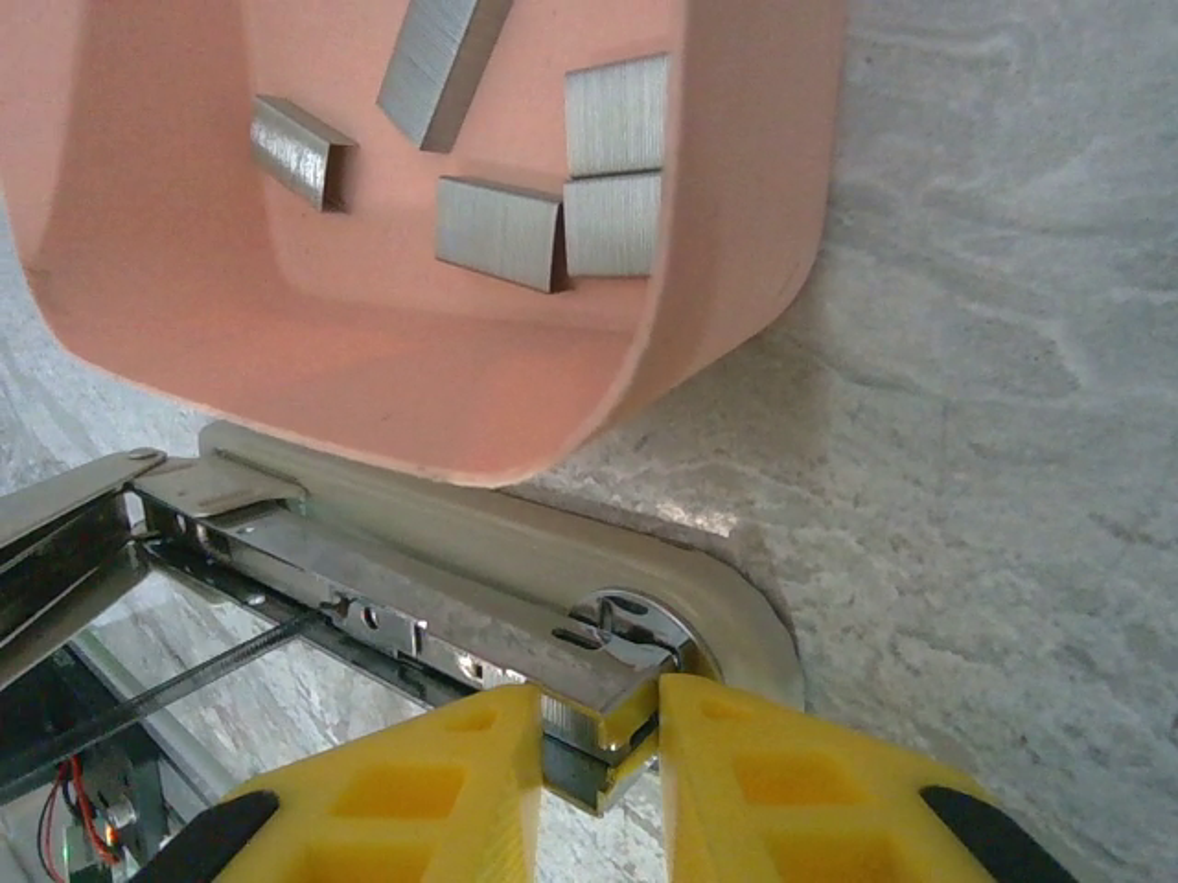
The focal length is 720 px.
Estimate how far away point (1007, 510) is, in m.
0.08
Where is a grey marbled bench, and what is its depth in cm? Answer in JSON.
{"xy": [994, 368], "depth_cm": 7.3}
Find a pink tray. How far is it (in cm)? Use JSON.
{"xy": [369, 350], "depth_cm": 10.7}
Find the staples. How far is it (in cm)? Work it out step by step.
Pixel: (497, 232)
Edges: (487, 273), (504, 187)
Size in pixels = √((504 − 487)² + (273 − 187)²) = 88 px
Real size ≈ 1.2 cm
Depth = focal length × real size ÷ size in pixels = 720 × 1.2 ÷ 88 = 9.8 cm
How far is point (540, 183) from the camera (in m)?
0.10
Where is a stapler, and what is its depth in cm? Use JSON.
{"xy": [424, 571], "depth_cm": 11.4}
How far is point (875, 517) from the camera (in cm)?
8.5
